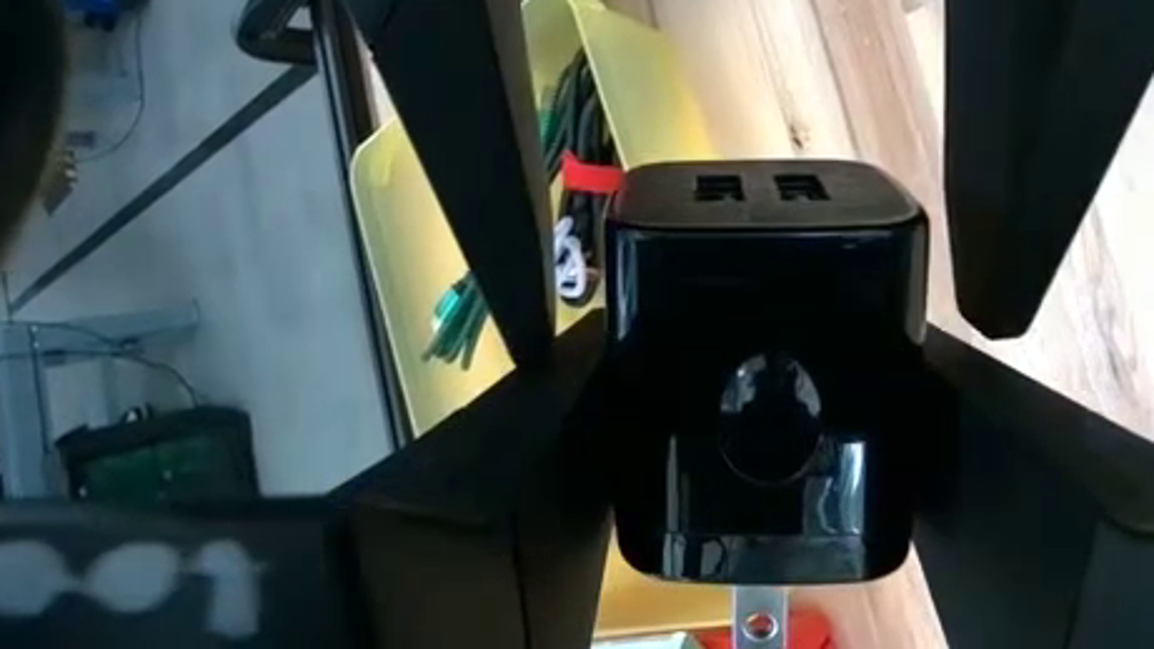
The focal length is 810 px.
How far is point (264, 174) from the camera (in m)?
2.411
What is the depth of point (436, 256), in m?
0.444
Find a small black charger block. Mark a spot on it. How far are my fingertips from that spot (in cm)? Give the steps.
Where the fingertips would meet: at (761, 350), depth ≈ 11.0 cm
Small black charger block: at (767, 251), depth ≈ 7.1 cm
Forward = object depth - fingertip depth = 7.1 - 11.0 = -3.9 cm
Right of the fingertips ≈ -0.3 cm
Down from the fingertips ≈ -1.5 cm
Distance = √(forward² + right² + down²) = √((-3.9)² + (-0.3)² + (-1.5)²) = 4.2 cm
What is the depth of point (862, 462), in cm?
7.5
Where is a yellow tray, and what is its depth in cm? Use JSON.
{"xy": [649, 109], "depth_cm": 33.3}
